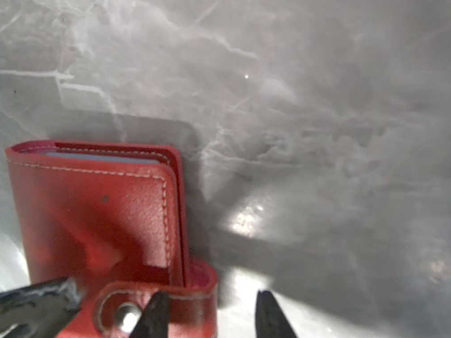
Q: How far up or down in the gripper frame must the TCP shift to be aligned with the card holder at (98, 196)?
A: Up: 2.6 cm
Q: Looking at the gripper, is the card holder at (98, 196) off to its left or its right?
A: Left
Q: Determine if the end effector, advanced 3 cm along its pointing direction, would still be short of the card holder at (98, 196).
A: No
